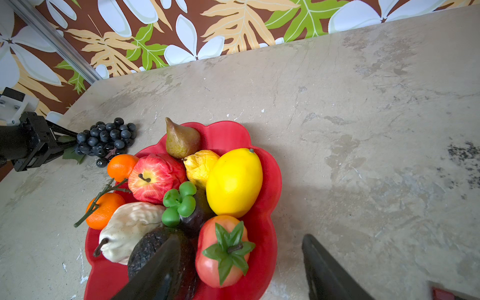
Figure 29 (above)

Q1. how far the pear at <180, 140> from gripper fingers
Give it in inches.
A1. 7.0

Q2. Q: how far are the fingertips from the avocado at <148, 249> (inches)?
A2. 4.2

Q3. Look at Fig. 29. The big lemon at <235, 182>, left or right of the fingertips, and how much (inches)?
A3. left: 0.1

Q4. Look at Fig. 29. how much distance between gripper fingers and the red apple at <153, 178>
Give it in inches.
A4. 6.5

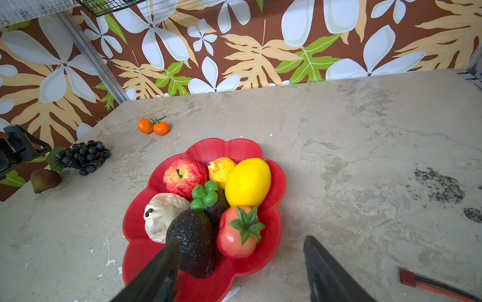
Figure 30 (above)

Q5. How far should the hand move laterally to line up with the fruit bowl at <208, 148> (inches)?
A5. left: 2.5

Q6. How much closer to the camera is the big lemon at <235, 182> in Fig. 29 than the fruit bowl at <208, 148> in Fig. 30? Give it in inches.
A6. 6.7

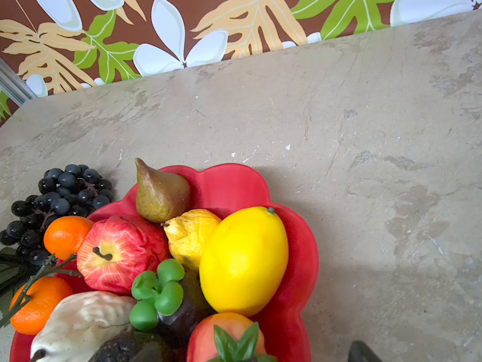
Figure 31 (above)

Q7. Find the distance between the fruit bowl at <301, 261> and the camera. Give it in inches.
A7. 7.5

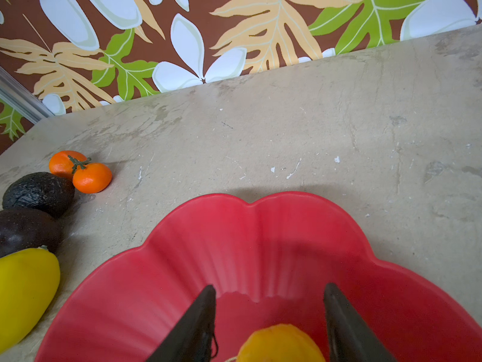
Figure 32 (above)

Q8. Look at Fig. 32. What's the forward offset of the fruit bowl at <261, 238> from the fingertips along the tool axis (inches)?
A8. 2.4

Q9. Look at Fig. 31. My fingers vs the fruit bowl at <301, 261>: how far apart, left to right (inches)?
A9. right: 1.5

